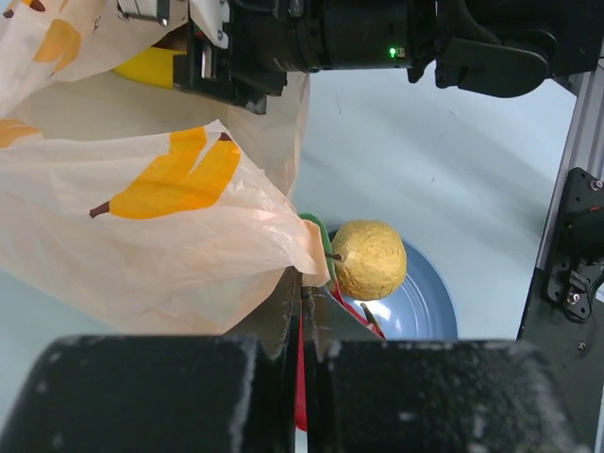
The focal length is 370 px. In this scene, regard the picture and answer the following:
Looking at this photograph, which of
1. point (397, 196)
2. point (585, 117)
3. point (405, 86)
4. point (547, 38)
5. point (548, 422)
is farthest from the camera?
point (585, 117)

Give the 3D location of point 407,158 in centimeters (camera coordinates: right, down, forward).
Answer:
(12.0, -8.4, 43.3)

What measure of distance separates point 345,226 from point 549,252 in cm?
30.0

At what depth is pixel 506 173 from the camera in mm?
471

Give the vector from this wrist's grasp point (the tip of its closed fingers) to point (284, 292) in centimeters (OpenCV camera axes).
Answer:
(-0.5, 0.2, -3.5)

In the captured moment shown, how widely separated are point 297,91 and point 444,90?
0.252 meters

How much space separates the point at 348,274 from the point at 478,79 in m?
0.167

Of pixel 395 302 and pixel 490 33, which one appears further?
pixel 395 302

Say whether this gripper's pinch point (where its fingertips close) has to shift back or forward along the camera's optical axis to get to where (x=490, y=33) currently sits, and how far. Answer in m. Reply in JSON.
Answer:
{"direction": "forward", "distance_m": 0.021}

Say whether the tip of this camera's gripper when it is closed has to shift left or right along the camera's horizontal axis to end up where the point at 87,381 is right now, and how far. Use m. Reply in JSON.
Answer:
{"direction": "left", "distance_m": 0.018}

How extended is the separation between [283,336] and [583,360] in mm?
495

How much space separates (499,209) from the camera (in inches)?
17.81

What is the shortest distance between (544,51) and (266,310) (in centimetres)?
18.0

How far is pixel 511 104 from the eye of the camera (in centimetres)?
50.5

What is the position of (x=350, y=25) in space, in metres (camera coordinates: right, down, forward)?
(0.025, -0.112, 0.201)

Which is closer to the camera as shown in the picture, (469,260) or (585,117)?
(469,260)

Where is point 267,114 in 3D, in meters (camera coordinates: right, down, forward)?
(-0.035, -0.107, 0.343)

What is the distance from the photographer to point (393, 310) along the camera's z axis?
1.223 ft

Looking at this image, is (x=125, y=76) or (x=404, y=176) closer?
(x=125, y=76)

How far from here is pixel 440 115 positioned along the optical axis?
46.4 cm

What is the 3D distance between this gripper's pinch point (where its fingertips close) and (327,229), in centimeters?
23.4

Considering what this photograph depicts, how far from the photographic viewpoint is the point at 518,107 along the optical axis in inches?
19.99

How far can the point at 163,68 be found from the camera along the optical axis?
32.8 centimetres

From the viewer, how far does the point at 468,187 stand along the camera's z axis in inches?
17.63

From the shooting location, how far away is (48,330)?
29.2 centimetres

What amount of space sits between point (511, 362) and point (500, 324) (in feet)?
1.442

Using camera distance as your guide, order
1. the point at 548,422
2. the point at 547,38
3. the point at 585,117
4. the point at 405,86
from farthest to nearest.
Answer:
the point at 585,117, the point at 405,86, the point at 547,38, the point at 548,422
